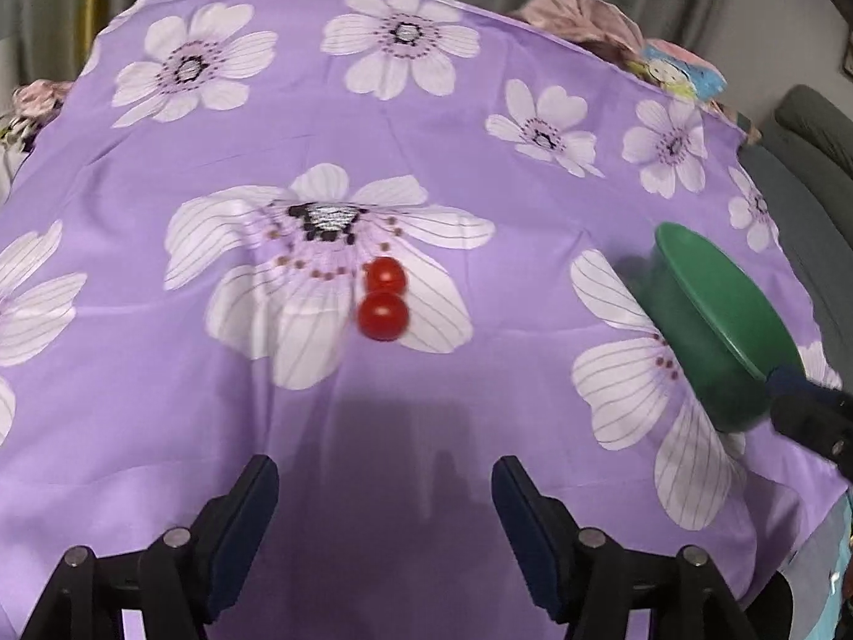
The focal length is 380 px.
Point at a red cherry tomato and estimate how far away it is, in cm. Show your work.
Pixel: (384, 316)
Edges: (357, 315), (409, 315)
Apparent size = 409 - 357 = 52 px
Actual size: about 2.8 cm
Distance = focal length * actual size / apparent size = 380 * 2.8 / 52 = 20.5 cm
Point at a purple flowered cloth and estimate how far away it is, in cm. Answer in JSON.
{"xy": [150, 319], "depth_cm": 18.4}
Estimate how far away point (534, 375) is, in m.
0.218
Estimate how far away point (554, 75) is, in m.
0.474
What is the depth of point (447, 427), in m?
0.186
